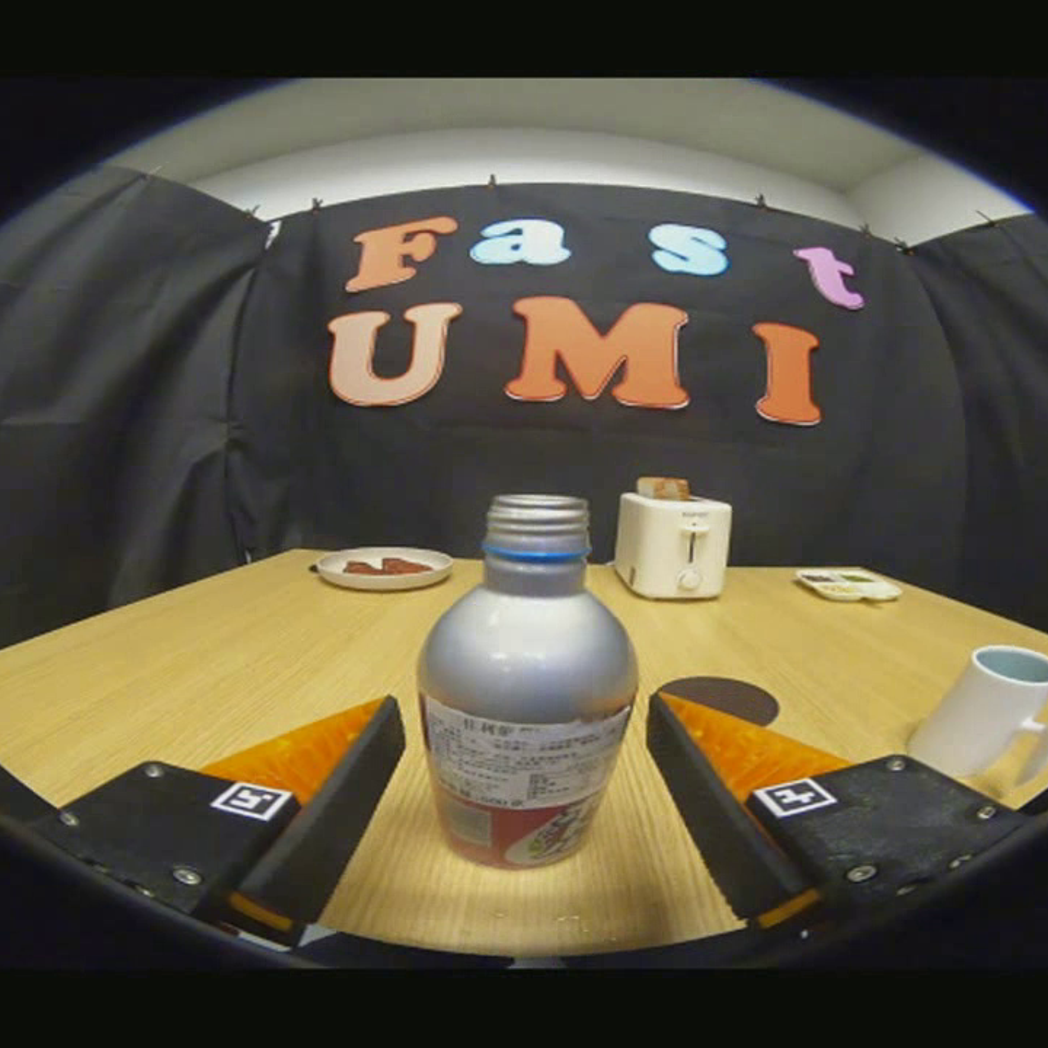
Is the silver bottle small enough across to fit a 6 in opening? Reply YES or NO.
YES
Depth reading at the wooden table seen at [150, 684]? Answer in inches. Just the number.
10.5
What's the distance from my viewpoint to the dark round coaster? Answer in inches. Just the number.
11.7
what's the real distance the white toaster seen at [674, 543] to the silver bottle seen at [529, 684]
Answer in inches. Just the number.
17.9
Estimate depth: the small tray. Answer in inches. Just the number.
21.8
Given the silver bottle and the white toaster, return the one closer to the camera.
silver bottle
